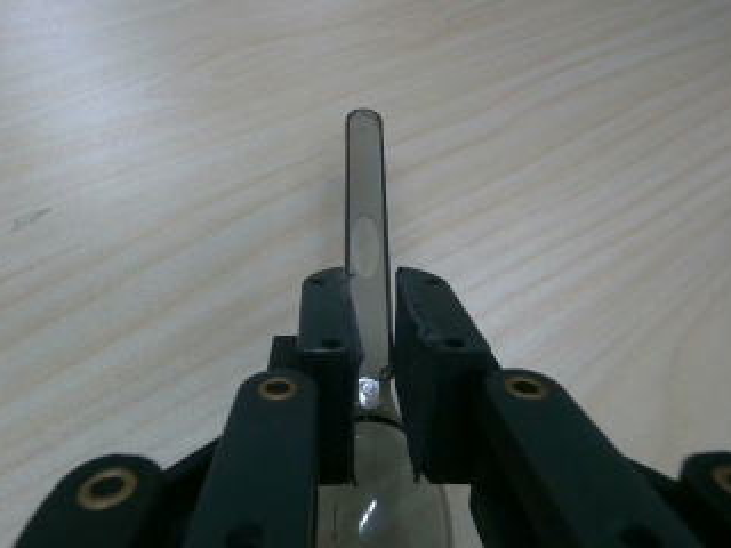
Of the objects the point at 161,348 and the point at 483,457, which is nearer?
the point at 483,457

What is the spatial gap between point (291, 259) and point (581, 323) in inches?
3.40

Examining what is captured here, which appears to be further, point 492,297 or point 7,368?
point 492,297

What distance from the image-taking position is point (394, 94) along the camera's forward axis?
7.50 inches

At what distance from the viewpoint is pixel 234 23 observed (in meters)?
0.202

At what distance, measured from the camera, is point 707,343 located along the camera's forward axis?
14.9 centimetres

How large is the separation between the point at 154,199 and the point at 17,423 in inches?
2.86

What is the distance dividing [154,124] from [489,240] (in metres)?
0.120

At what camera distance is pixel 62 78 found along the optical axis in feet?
0.570

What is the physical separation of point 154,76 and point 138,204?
61 mm

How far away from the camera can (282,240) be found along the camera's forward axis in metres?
0.149

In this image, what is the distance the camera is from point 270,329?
0.439 feet

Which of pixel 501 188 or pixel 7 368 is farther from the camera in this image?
pixel 501 188

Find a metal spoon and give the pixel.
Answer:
(366, 192)

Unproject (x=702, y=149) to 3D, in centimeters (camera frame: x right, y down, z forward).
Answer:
(12.7, -4.7, 19.5)

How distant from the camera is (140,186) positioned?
0.502ft

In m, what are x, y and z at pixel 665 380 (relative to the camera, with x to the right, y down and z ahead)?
(0.082, 0.029, 0.142)

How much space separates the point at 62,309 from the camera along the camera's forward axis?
0.128 m
